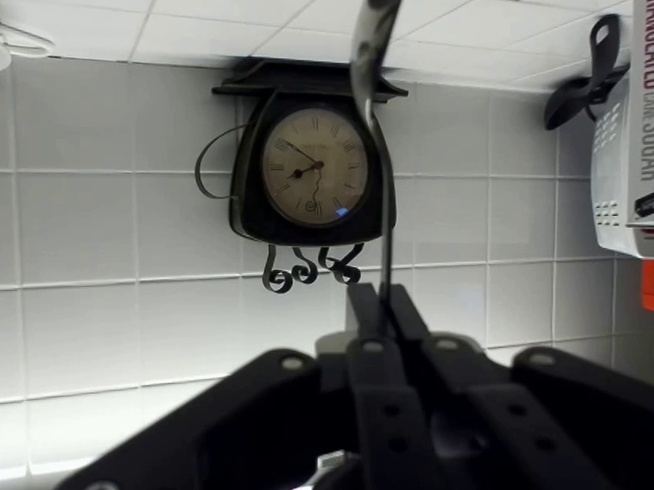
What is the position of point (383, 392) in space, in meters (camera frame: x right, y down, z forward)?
(0.010, 0.026, 0.104)

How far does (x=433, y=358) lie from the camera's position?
0.126 meters

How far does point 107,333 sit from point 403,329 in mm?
500

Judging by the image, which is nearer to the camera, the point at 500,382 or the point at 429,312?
the point at 500,382

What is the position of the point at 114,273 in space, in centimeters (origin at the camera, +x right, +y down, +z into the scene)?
(-21.6, 2.9, 57.2)

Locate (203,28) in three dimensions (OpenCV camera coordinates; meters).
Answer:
(-0.103, -0.180, 0.475)

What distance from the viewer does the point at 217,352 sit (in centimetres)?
62.0

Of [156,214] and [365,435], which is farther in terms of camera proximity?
[156,214]

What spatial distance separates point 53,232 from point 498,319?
544 millimetres

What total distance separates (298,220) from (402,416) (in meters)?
0.508

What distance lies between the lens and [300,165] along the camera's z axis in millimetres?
603

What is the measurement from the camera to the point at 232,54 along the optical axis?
1.811ft

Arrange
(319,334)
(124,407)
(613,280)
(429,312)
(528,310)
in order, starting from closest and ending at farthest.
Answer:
(124,407)
(319,334)
(429,312)
(528,310)
(613,280)

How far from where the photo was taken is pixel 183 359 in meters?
0.605

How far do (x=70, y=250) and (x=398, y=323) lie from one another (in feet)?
1.618

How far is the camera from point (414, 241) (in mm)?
711

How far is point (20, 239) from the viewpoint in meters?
0.536

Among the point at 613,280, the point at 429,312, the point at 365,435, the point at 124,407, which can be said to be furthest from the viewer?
the point at 613,280

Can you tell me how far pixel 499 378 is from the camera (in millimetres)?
114

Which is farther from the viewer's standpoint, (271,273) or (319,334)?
(319,334)

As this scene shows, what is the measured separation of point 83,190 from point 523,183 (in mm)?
538

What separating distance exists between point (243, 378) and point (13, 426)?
537 millimetres

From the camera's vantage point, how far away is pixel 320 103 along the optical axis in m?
0.609
